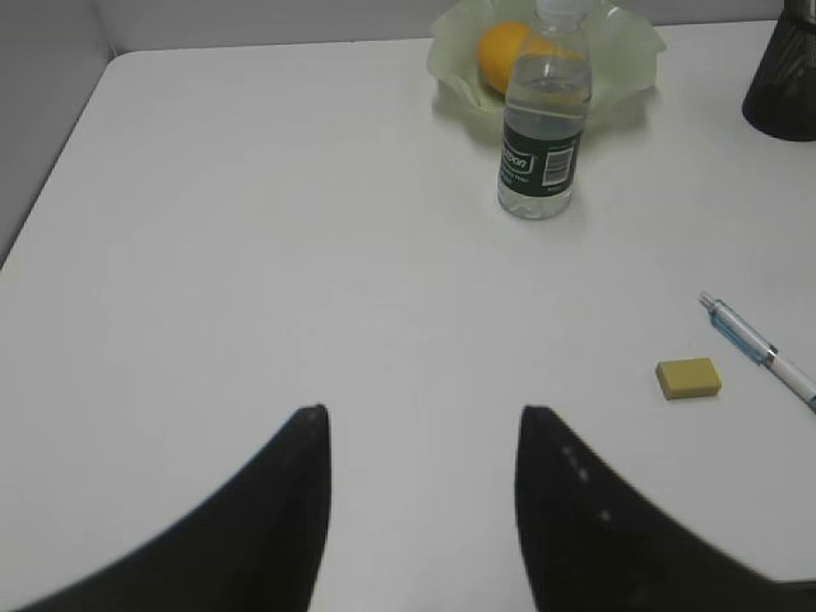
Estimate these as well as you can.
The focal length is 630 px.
Treated as a south-up map, would the bottle @ (548, 96) lie to the south of the yellow eraser?
yes
Does a band rising from the image's bottom edge touch the yellow eraser before it touches the bottle @ (548, 96)?
yes
From the camera's view, does putting your hand on the right side of the bottle @ (548, 96) and pushing move the bottle @ (548, 96) toward the yellow eraser?
no
If the frame stays fixed, which way must the picture move to put the yellow eraser in the centre, right or left?
left
